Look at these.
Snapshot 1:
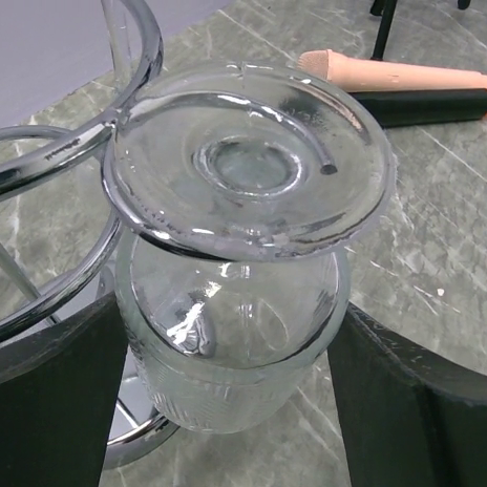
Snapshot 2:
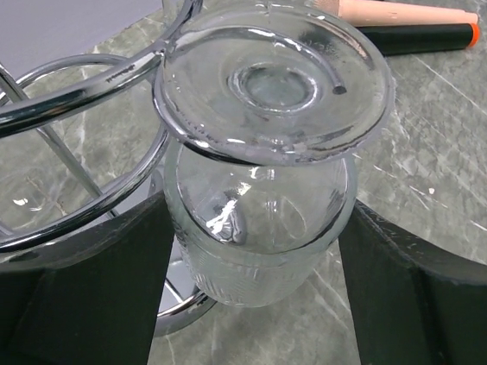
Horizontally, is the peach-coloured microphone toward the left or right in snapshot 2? Right
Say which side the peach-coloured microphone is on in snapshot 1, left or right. Right
